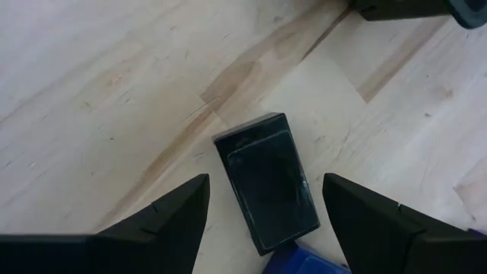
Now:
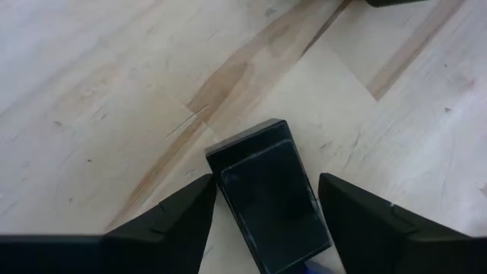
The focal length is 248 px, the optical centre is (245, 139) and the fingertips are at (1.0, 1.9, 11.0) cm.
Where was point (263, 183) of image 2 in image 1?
[262, 166]
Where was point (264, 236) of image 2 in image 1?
[261, 213]
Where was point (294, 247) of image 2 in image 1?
[288, 225]
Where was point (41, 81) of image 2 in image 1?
[76, 66]
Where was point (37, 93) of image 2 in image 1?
[71, 77]
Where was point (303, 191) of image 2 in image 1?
[297, 176]
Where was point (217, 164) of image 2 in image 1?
[223, 148]
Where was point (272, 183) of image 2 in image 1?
[271, 167]
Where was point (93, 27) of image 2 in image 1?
[125, 22]
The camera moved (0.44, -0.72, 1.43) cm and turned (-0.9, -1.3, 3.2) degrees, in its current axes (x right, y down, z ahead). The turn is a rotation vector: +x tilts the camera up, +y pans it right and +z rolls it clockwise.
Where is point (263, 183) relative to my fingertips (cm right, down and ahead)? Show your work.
Match in image 1: (262, 166)
Lens distortion: small
Corrected for the turn = (262, 166) rotated by (0.9, 1.3, -3.2) degrees = (269, 161)
Shift in y = 161 - 183 = -22 px
Pixels from centre = 161 - 139 = 22 px
Depth = (focal length · move down - pixels from centre · move ahead) / shift = (248 · (-0.72) - 22 · 1.43) / (-22) = (-178.56 - 31.46) / (-22) = -210.02 / (-22) = 9.5 cm
Right of the camera = (x - centre x) · depth / focal length = (263 - 245) · 9.5 / 248 = 0.7 cm
Down from the camera = (y - centre y) · depth / focal length = (183 - 139) · 9.5 / 248 = 1.7 cm
From the fingertips = (right, down, depth) - fingertips = (0.7, 1.7, 9.5) - (1.0, 1.9, 11.0) = (-0.3, -0.2, -1.5) cm
If I closed now, would that point be between the fingertips? yes
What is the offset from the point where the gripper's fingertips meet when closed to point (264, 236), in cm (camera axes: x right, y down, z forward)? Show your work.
Match in image 1: (261, 213)
Lens distortion: small
Corrected for the turn = (261, 213) rotated by (0.9, 1.3, -3.2) degrees = (271, 208)
Shift in y = 208 - 236 = -28 px
Pixels from centre = 208 - 139 = 69 px
Depth = (focal length · move down - pixels from centre · move ahead) / shift = (248 · (-0.72) - 69 · 1.43) / (-28) = (-178.56 - 98.67) / (-28) = -277.23 / (-28) = 9.9 cm
Right of the camera = (x - centre x) · depth / focal length = (264 - 245) · 9.9 / 248 = 0.8 cm
Down from the camera = (y - centre y) · depth / focal length = (236 - 139) · 9.9 / 248 = 3.9 cm
From the fingertips = (right, down, depth) - fingertips = (0.8, 3.9, 9.9) - (1.0, 1.9, 11.0) = (-0.2, 2.0, -1.1) cm
If I closed now, would that point be between the fingertips? maybe
